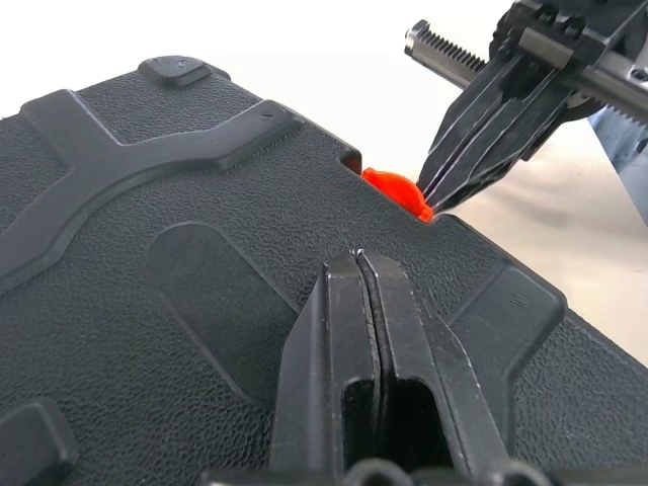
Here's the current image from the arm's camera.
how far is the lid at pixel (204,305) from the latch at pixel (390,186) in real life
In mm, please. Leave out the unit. 70
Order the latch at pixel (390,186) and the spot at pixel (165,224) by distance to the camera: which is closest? spot at pixel (165,224)
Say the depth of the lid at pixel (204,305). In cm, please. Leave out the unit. 9.6
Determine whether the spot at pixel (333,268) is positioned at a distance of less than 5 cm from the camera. no
